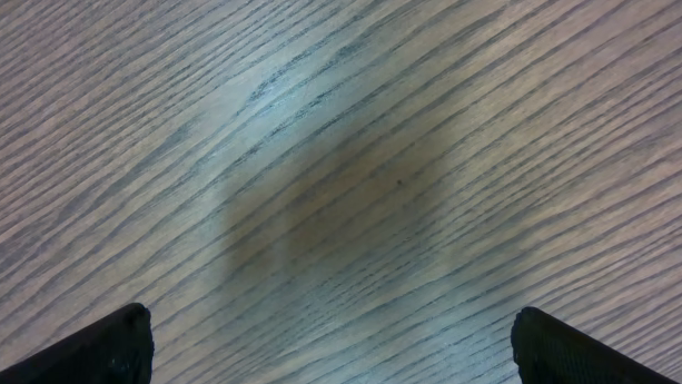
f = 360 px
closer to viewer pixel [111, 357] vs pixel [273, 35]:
Pixel [111, 357]
